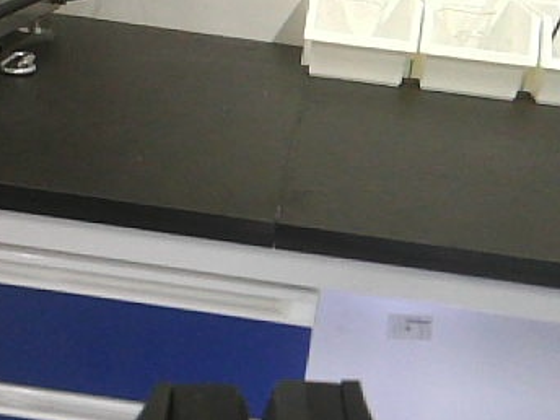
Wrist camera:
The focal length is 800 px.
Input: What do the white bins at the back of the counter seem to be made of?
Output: Plastic
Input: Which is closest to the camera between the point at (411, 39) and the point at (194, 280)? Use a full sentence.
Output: The point at (411, 39) and the point at (194, 280) differ in depth, and the closer of them is the point at (194, 280).
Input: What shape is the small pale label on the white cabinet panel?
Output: Rectangular
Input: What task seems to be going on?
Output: The gripper is hovering in front of a lab-style bench and isn't holding anything yet.
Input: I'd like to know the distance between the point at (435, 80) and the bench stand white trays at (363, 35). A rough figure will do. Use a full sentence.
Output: The Euclidean distance from the point at (435, 80) to the bench stand white trays at (363, 35) measures 117 millimeters.
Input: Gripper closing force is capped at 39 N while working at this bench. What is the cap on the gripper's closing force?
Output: 39 N
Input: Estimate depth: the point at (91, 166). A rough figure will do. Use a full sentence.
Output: The point at (91, 166) lies at roughly 714 millimeters from the camera.
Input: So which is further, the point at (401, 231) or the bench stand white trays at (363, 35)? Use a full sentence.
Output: Measured from the camera, the farther of the point at (401, 231) and the bench stand white trays at (363, 35) is the bench stand white trays at (363, 35).
